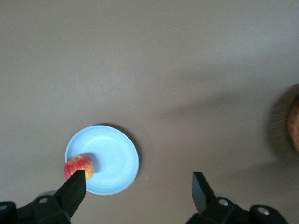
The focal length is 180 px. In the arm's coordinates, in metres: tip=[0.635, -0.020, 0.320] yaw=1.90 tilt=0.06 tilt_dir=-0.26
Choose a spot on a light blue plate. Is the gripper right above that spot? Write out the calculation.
Light blue plate: pixel (110, 156)
Where the gripper would land: (150, 120)
Error right in the picture ≈ -0.117 m
Error up in the picture ≈ -0.101 m
Picture right, in the arm's axes = (cos(yaw), sin(yaw)) = (cos(1.90), sin(1.90)) = (-0.323, 0.946)
Picture up, in the arm's axes = (-sin(yaw), cos(yaw)) = (-0.946, -0.323)
Move = error right × picture right + error up × picture up = -0.117 × (-0.323, 0.946) + (-0.101) × (-0.946, -0.323) = (0.133, -0.078) m
Target = tip + move = (0.635, -0.020) + (0.133, -0.078) = (0.768, -0.098) m
Distance to move = √(0.133² + (-0.078)²) = 0.154 m
Lined up (within 0.02 m)? 0.154 ≥ 0.02, so no
